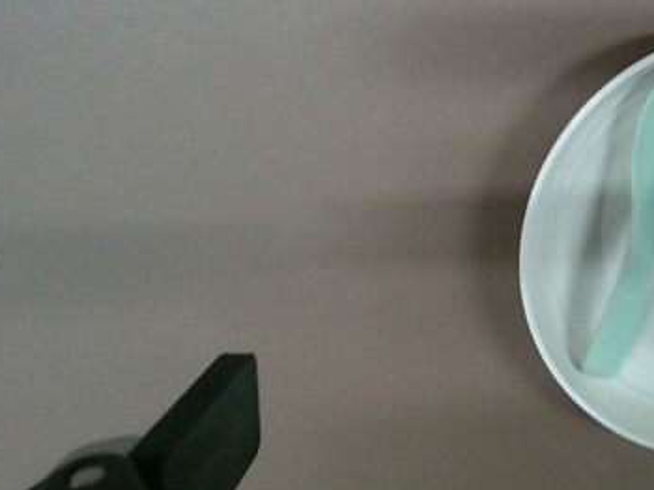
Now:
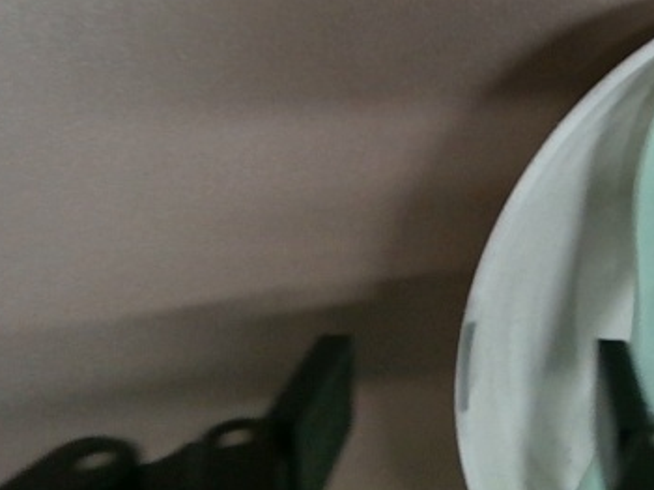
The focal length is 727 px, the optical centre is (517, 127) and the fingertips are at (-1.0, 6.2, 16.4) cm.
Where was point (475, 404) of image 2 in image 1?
[533, 277]
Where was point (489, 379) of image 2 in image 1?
[543, 263]
